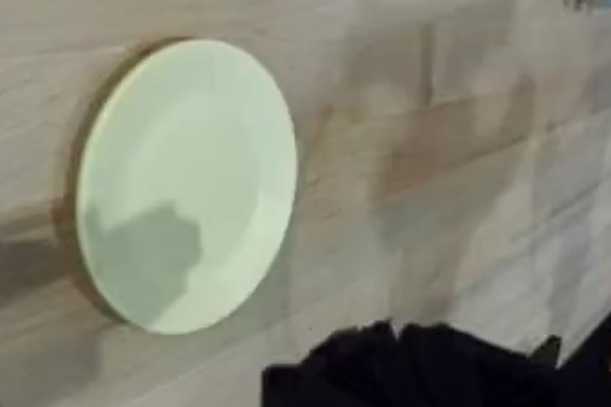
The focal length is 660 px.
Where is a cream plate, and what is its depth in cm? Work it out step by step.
Position in the image: (188, 185)
Edges: (147, 330), (219, 40)
Size in pixels = √((219 − 147)² + (330 − 40)²) = 299 px
Physical size ≈ 11.4 cm
Depth = focal length × physical size ÷ size in pixels = 660 × 11.4 ÷ 299 = 25.2 cm
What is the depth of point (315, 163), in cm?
32.4
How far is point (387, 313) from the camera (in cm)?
42.7
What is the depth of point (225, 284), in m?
0.290
